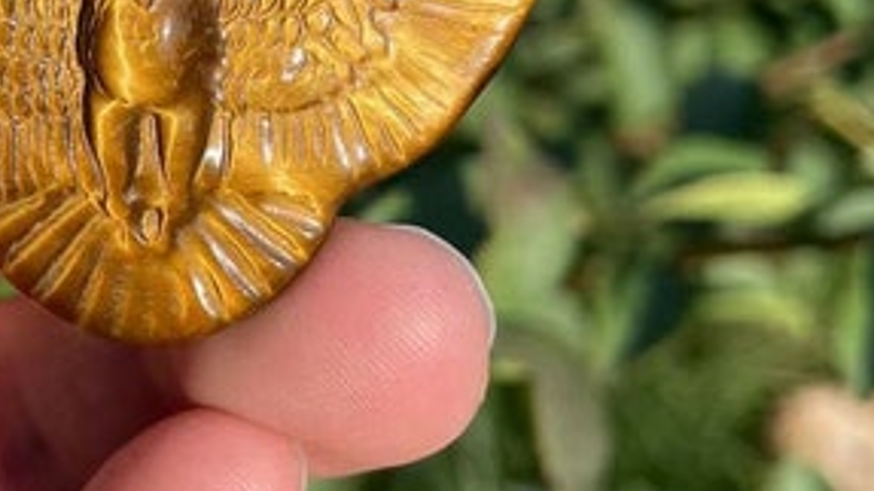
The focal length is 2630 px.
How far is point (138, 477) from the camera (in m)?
0.37
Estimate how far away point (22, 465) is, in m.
0.43
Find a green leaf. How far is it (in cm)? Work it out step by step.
Position in the image: (735, 199)
Edge pixels: (644, 205), (817, 193)
Span in the image = √((817 - 644)² + (205 - 193)²) = 173 px
True span ≈ 2.6 cm
Distance = focal length · true span / span in the image = 2630 · 2.6 / 173 = 39.5 cm
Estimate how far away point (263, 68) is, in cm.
35.2
